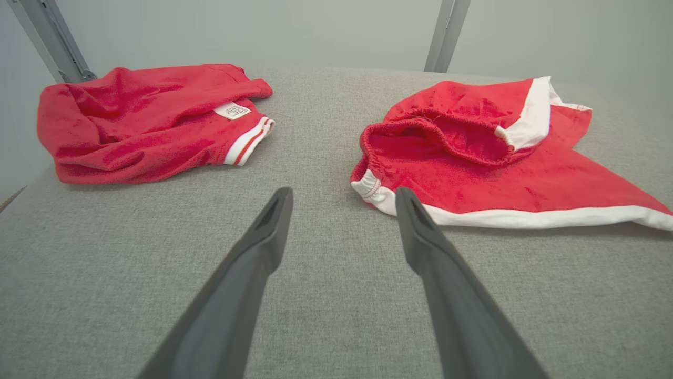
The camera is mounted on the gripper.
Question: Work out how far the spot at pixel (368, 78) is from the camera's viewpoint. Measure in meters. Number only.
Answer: 0.405

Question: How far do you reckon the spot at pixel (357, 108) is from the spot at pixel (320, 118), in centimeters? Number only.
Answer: 5.3

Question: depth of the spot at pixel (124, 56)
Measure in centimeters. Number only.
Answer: 68.3

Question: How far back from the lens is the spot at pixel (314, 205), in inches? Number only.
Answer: 8.5

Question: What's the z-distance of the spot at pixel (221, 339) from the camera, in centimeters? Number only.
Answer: 5.7

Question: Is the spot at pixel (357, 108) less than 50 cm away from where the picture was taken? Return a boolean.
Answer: true

